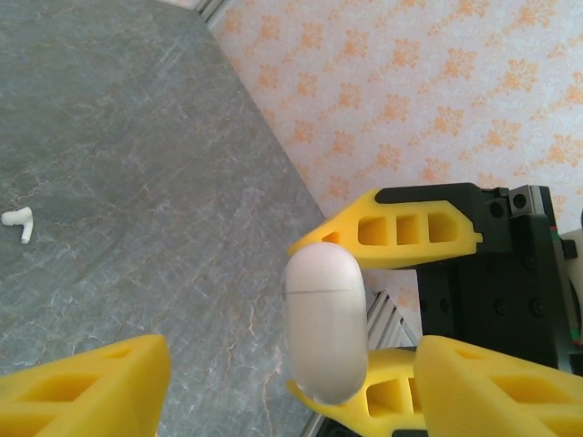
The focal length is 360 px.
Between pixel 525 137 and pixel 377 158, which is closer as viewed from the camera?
pixel 525 137

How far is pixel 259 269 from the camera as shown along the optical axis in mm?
523

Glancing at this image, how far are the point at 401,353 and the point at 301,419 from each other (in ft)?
1.260

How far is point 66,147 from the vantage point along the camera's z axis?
38.5 cm

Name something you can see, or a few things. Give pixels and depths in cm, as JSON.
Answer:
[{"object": "white charging case", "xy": [326, 324], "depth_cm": 9.0}, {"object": "white earbud", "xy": [18, 221], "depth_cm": 31.2}]

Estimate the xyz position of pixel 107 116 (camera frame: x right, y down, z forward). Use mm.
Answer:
(-224, -129, 446)

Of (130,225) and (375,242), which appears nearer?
(375,242)

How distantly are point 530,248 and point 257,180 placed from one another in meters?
0.521

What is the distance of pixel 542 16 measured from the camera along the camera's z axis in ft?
1.768

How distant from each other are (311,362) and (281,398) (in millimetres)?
403

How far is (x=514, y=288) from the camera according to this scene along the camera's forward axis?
0.432ft

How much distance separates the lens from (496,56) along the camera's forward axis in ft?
1.898

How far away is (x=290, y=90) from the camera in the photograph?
0.755 m

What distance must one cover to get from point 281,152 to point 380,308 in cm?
37.7

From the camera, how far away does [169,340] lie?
37.3 cm

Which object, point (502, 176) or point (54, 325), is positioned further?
point (502, 176)

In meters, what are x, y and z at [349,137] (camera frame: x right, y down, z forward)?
(0.126, -0.167, 0.726)

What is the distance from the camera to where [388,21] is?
2.077 feet
